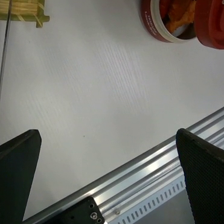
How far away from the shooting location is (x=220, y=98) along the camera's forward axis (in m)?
0.522

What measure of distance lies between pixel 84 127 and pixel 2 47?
18.0 centimetres

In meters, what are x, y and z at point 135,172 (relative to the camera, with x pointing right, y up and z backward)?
(0.047, -0.122, -0.480)

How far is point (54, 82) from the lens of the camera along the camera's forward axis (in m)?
0.371

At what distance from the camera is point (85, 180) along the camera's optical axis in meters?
0.439

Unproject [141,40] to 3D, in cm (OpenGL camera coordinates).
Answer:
(5.2, 12.6, -41.2)

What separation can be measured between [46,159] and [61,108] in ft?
0.299

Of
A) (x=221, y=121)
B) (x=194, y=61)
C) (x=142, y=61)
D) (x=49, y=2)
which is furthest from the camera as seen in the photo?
(x=221, y=121)

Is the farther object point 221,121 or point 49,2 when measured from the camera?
point 221,121

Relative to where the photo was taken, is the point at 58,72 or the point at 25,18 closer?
the point at 25,18

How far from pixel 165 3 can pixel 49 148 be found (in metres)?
0.301

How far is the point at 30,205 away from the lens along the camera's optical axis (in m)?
0.408

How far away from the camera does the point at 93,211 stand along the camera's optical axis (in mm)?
456

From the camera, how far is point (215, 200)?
9.8 centimetres

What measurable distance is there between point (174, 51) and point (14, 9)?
0.286 meters

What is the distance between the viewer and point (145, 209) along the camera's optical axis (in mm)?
512

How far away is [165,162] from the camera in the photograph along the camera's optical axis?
50.4 cm

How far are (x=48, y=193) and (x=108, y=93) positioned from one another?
205 millimetres

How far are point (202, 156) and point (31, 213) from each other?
0.388 meters

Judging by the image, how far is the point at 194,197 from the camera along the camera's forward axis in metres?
0.121

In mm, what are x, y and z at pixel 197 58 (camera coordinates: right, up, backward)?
(169, 107, -470)

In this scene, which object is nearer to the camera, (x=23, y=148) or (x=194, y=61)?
(x=23, y=148)

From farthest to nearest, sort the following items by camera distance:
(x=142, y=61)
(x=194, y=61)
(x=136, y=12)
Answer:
(x=194, y=61)
(x=142, y=61)
(x=136, y=12)
